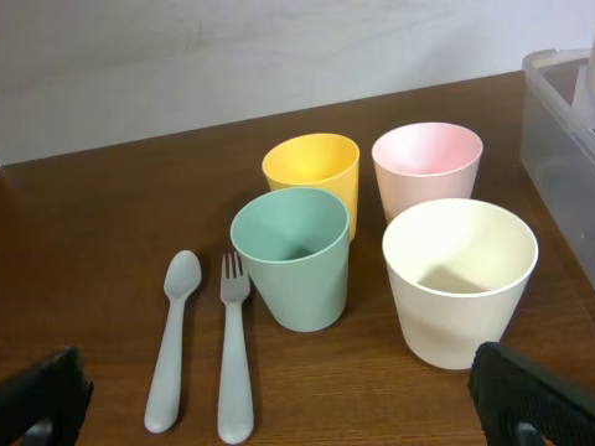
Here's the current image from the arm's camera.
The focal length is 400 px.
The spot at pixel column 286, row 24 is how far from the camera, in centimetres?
54.3 cm.
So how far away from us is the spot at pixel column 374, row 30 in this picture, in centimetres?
54.6 cm.
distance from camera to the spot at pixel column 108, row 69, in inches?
22.8 in.
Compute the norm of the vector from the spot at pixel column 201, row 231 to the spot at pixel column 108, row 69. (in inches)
13.2 in.
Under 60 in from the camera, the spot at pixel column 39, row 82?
Yep.
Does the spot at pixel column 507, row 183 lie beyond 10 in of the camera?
Yep.
